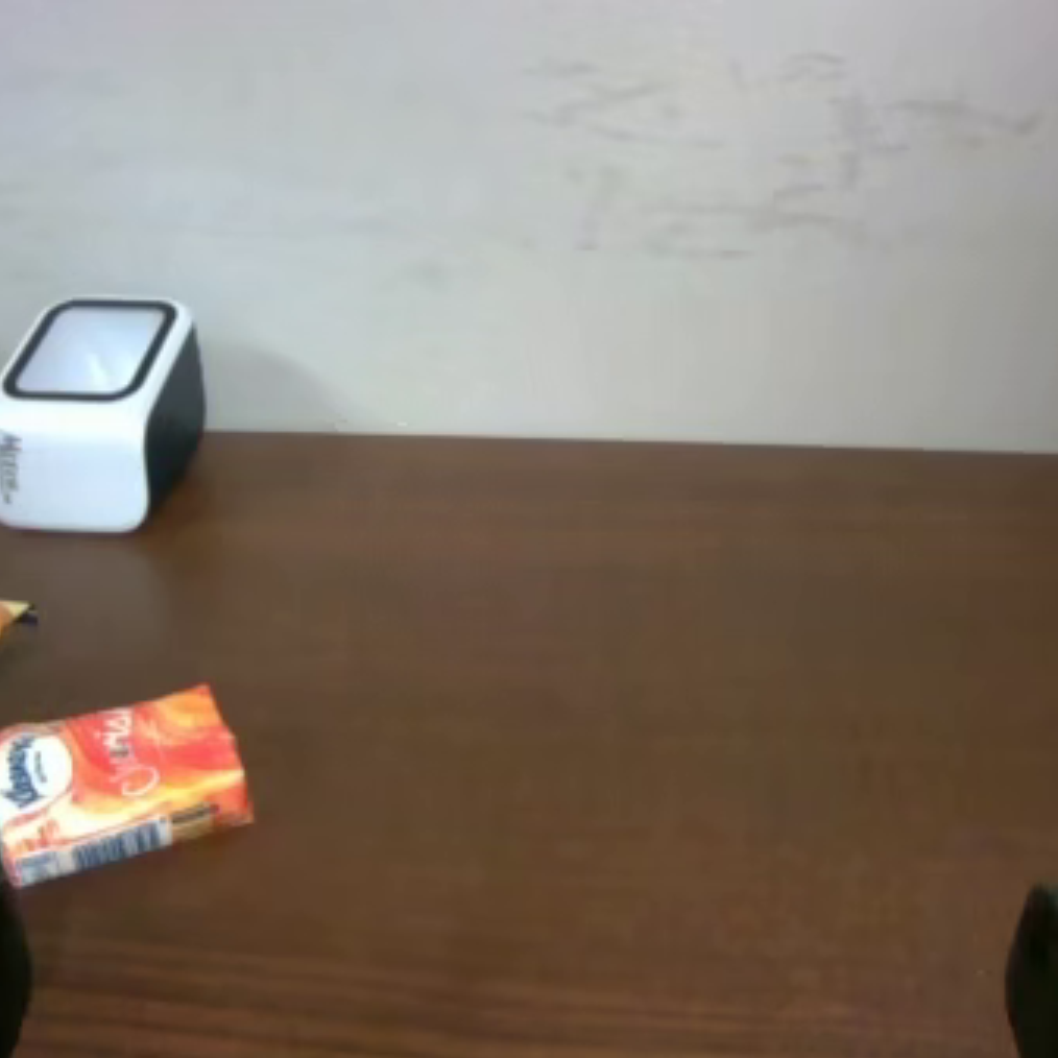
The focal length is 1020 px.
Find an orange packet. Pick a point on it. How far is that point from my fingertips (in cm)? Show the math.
Where the fingertips would meet: at (511, 932), depth ≈ 9.5 cm
Orange packet: at (123, 777), depth ≈ 32.3 cm
Ahead = object depth - fingertip depth = 32.3 - 9.5 = 22.8 cm
Right of the fingertips ≈ -12.4 cm
Down from the fingertips ≈ 3.5 cm
Total distance = sqrt(ahead^2 + right^2 + down^2) = sqrt(22.8^2 + (-12.4)^2 + 3.5^2) = 26.2 cm
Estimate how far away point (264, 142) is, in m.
0.557
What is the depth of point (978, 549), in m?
0.514
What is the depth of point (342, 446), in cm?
62.2
